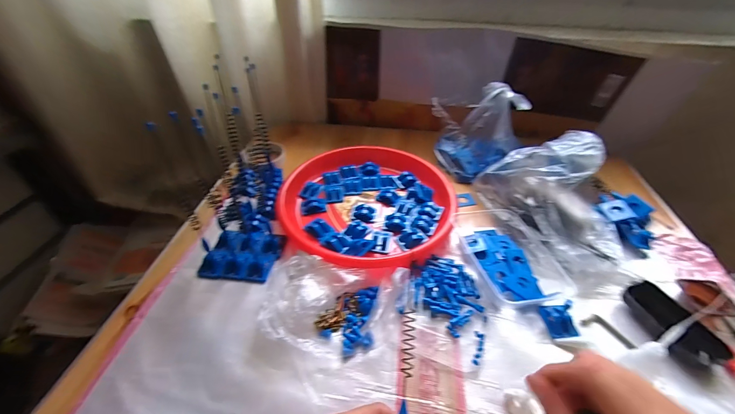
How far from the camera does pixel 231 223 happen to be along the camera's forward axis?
485 mm

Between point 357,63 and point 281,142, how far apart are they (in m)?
0.259

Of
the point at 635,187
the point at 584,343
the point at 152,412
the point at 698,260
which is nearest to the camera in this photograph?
the point at 152,412

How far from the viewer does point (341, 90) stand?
0.789 metres

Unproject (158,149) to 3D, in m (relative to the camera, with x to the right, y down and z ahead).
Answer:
(-0.646, -0.177, 0.971)

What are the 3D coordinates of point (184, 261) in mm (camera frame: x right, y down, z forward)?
(-271, 80, 466)

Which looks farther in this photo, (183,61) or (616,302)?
(183,61)

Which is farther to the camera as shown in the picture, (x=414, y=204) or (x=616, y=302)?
(x=414, y=204)

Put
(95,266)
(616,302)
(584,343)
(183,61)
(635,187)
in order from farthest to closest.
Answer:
(95,266) → (183,61) → (635,187) → (616,302) → (584,343)

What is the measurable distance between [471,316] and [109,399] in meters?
0.415

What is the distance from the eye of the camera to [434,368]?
0.362m

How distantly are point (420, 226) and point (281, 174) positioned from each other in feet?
0.987

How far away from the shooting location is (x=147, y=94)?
864 mm

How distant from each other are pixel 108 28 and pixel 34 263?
0.681 metres

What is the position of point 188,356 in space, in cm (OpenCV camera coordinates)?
(-20.9, 17.5, 36.9)

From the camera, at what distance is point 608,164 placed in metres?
0.687

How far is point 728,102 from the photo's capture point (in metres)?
0.816

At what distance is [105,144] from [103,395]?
83.8 centimetres

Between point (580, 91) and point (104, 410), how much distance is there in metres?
0.939

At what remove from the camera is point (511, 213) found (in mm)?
512

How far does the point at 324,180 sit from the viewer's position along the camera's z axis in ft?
2.010

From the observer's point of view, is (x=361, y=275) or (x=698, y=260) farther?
(x=698, y=260)

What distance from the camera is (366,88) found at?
0.779 metres
